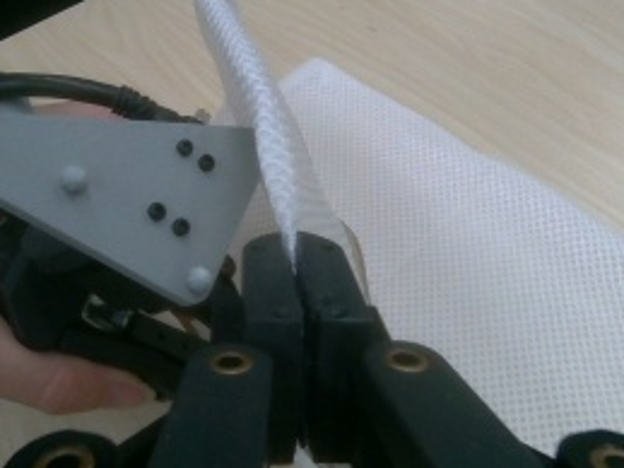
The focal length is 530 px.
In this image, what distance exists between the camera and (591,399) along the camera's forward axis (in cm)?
25.3

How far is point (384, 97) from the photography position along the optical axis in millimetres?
353

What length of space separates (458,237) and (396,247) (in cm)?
3.4

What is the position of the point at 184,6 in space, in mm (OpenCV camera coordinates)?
(-101, -179, 404)

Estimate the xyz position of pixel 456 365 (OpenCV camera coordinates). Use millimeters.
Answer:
(67, 62, 259)

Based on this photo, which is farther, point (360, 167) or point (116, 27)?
point (116, 27)

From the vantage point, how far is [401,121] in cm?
34.2

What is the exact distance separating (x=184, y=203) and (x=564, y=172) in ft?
0.875

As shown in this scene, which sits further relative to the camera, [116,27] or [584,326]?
[116,27]

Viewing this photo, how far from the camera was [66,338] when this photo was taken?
0.150 meters

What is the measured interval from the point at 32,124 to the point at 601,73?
36.1 centimetres

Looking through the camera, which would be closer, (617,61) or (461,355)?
(461,355)

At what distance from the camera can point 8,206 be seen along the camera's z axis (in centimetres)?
10.7

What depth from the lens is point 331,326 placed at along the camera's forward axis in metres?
0.077

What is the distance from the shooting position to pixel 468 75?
364 mm

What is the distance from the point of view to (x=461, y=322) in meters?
0.271

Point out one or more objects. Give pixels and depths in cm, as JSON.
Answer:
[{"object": "cloth", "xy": [514, 264], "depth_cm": 28.9}]

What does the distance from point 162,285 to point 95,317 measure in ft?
0.156
